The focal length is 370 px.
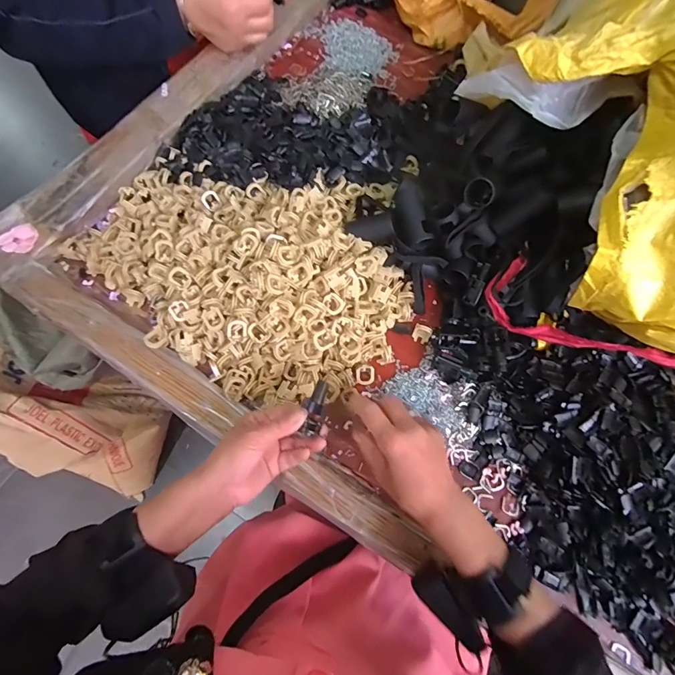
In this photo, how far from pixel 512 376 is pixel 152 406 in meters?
0.846

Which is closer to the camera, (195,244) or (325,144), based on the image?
(195,244)

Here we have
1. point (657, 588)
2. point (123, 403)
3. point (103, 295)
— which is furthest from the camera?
point (123, 403)

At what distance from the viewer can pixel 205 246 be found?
44.9cm

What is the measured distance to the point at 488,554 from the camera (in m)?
0.299

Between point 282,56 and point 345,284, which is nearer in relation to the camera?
point 345,284

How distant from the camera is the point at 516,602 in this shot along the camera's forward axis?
0.281 metres

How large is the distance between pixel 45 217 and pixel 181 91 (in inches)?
9.97

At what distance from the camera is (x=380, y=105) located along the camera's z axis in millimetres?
549

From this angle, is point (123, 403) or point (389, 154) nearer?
point (389, 154)

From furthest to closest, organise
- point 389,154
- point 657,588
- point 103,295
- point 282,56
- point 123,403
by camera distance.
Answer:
point 123,403
point 282,56
point 389,154
point 103,295
point 657,588

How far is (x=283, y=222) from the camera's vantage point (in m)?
0.462

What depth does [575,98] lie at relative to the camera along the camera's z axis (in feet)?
1.201

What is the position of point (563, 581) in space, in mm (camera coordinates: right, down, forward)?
(236, 254, 389)

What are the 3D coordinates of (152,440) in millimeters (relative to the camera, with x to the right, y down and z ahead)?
(-470, 260, 943)

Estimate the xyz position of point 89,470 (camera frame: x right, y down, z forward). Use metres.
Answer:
(-0.605, 0.325, 0.907)

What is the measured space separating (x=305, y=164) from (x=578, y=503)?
1.672 feet

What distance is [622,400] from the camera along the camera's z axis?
40.4 cm

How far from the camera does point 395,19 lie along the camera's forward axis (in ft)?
2.063

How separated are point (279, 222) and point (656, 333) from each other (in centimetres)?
41.6

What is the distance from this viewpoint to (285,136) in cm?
51.0

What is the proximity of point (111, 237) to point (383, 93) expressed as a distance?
434mm

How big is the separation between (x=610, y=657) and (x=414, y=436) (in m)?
0.299
